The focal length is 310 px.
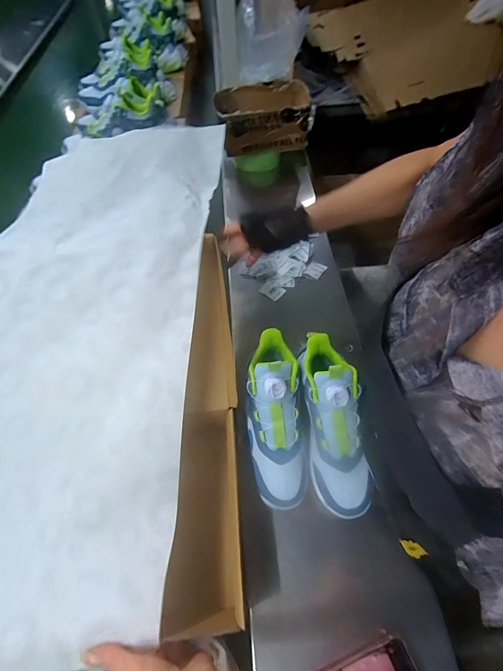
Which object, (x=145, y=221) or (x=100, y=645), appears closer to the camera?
(x=100, y=645)

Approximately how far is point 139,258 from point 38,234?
0.489 feet

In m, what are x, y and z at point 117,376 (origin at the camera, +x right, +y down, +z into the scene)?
(-0.169, 0.052, 0.390)

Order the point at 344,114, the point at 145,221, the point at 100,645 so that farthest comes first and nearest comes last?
the point at 344,114, the point at 145,221, the point at 100,645

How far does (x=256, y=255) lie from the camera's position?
1.720ft

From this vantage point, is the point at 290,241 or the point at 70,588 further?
the point at 290,241

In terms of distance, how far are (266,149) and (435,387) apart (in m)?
0.810

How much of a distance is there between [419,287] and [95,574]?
0.438 meters

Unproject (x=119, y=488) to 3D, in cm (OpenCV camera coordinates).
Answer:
(-15.6, 18.2, 36.8)

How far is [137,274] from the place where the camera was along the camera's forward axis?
0.425 meters

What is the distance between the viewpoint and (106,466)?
37.4cm

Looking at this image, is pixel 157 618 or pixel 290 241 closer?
pixel 157 618

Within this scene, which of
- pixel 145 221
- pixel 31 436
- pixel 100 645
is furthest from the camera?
pixel 145 221

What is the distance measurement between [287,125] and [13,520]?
936mm

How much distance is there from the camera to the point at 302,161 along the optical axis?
960 millimetres

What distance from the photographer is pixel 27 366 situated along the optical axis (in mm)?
392

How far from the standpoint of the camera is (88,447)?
0.377 m

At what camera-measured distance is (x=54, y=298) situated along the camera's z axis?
1.367 ft

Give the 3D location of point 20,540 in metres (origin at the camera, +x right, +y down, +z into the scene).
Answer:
(-0.260, 0.230, 0.348)

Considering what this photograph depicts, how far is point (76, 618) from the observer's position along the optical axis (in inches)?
12.57

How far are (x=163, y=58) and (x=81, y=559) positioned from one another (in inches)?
51.29

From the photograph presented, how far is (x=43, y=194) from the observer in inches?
19.01

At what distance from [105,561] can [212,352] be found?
27.2cm
